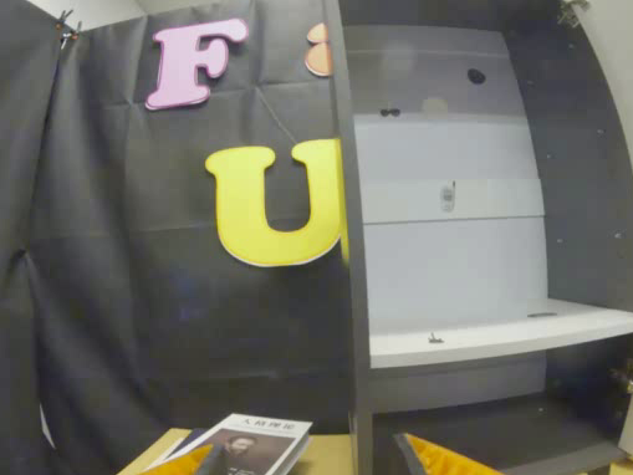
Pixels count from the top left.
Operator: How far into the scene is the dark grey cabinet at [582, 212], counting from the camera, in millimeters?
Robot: 559mm
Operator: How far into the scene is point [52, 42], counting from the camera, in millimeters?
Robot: 977mm
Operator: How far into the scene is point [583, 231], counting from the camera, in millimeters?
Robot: 557mm
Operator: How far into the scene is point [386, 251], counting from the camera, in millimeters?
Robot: 705mm
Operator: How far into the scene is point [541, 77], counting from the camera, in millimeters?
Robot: 623mm
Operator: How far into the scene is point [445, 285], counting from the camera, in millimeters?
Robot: 693mm
